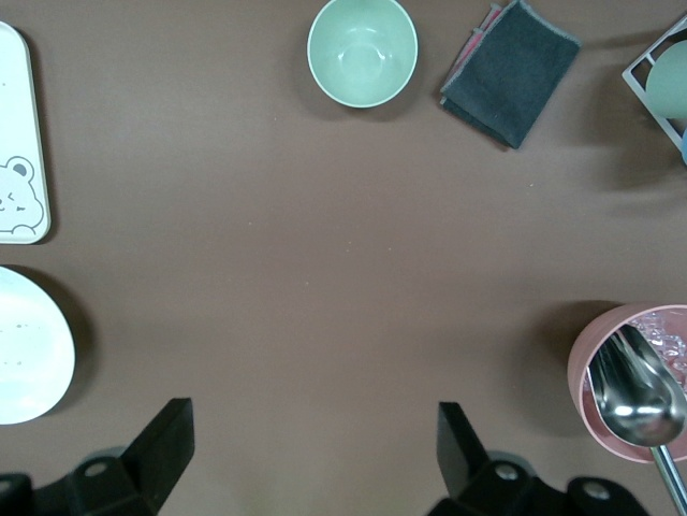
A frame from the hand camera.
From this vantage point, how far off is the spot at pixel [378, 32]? About 48.1 centimeters.
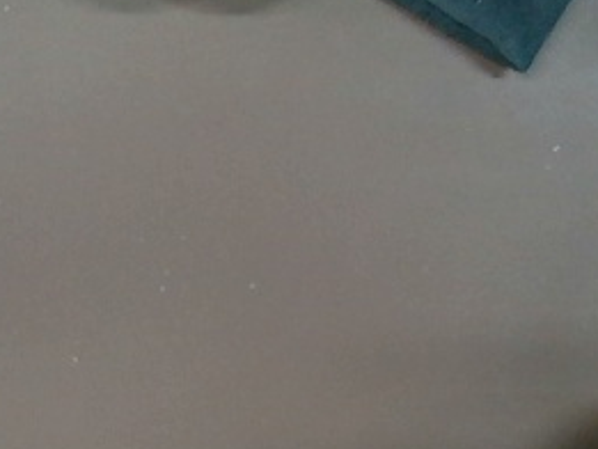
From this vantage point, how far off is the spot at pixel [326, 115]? About 54.0 centimeters.
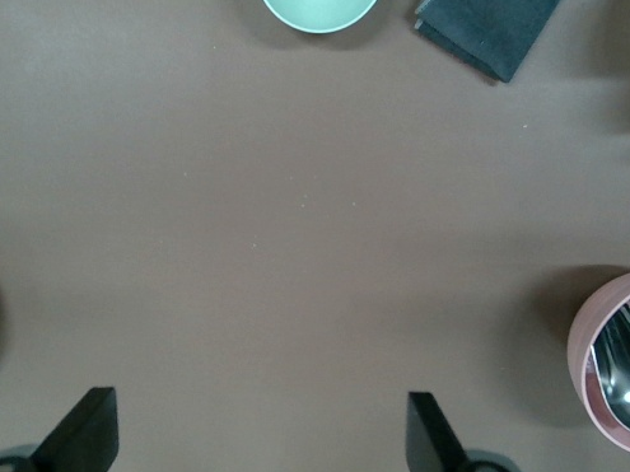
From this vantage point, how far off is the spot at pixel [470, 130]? About 52.1 centimeters.
